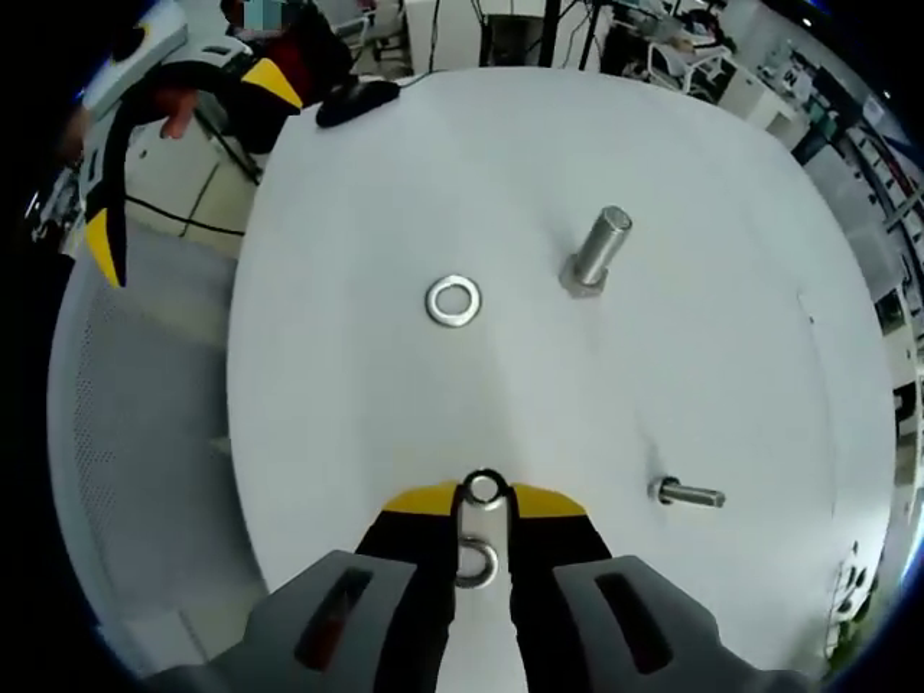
Prompt: Not the length, the width: how wide is the small silver washer @ 448,318 in cm?
Response: 3.5

Prompt: Quick one: depth of the small silver washer @ 448,318 in cm?
Response: 18.6

